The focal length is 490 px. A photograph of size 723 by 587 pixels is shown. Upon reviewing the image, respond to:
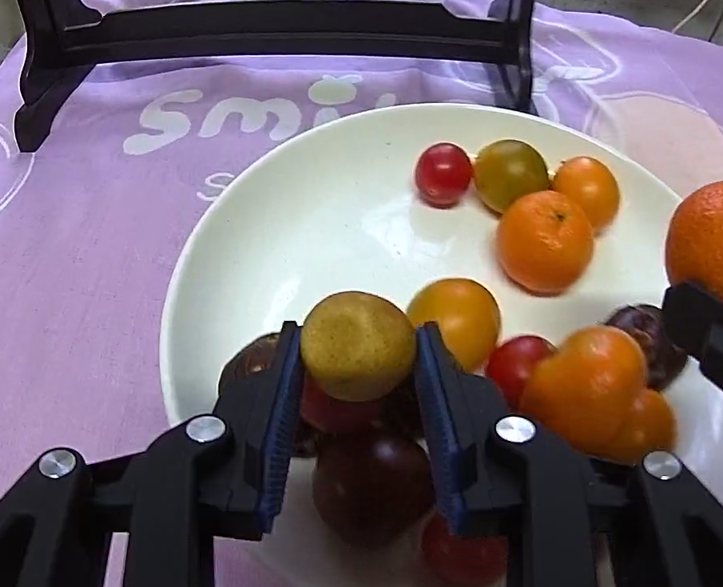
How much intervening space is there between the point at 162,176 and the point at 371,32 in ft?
0.54

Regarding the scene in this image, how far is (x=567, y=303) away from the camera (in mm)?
215

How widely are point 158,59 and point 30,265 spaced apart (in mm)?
180

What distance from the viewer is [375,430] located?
146mm

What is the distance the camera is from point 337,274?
8.74 inches

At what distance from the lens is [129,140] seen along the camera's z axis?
0.905ft

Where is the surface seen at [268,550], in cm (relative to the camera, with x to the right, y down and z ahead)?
(-2.7, 7.8, 13.1)

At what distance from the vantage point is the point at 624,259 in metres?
0.23

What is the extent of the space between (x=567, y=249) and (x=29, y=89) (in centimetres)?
35.6

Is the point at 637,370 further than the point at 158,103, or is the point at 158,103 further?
the point at 158,103

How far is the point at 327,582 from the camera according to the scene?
129 millimetres

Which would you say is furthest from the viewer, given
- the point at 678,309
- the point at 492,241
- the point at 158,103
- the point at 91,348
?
the point at 158,103

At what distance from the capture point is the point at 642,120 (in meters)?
0.29

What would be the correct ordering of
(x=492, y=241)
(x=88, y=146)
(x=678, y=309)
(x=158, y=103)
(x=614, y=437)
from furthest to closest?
(x=158, y=103)
(x=88, y=146)
(x=492, y=241)
(x=614, y=437)
(x=678, y=309)

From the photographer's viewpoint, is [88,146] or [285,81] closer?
[88,146]

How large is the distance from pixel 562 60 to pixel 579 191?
191mm

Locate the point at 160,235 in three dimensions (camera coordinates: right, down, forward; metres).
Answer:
(-0.102, -0.027, 0.234)

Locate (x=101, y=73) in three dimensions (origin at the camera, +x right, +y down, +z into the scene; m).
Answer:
(-0.217, -0.174, 0.334)

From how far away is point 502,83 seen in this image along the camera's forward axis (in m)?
0.29

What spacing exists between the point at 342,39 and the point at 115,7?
264 mm

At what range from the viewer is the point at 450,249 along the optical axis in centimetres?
23.3

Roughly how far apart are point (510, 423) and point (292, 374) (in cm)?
4.6

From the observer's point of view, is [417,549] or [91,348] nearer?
[417,549]
